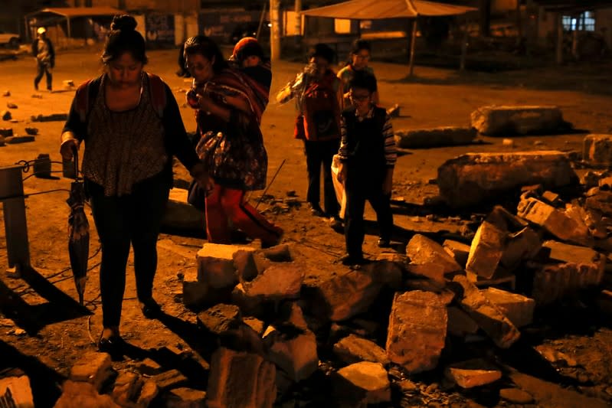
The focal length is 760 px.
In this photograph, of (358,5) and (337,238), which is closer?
(337,238)

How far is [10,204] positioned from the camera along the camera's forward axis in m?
5.52

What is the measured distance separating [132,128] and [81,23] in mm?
35578

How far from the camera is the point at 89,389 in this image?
3.53 m

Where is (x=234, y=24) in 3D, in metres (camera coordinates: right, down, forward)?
(-3.57, -8.93, 37.47)

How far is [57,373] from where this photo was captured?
4.19 m

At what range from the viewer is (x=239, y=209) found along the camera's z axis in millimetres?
5348

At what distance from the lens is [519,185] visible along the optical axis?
26.0 ft

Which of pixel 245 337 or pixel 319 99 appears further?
pixel 319 99

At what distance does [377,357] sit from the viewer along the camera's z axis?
4.38 metres

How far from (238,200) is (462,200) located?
3.26m

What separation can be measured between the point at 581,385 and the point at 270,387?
1.83m

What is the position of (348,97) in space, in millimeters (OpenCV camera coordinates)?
(412, -1042, 7395)

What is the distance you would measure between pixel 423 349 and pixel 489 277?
1.20 m

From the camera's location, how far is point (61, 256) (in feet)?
20.2

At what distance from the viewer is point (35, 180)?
8805 millimetres

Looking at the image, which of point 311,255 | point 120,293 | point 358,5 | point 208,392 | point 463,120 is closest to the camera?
point 208,392

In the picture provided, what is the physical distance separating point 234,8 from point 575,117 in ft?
95.9

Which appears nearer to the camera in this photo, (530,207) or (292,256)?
(292,256)

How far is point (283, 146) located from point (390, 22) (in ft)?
89.8

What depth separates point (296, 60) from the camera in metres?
27.5

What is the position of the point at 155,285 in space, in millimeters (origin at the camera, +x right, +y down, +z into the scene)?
(-1089, 592, 5453)

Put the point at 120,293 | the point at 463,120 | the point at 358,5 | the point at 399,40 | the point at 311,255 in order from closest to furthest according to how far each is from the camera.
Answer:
the point at 120,293
the point at 311,255
the point at 463,120
the point at 358,5
the point at 399,40
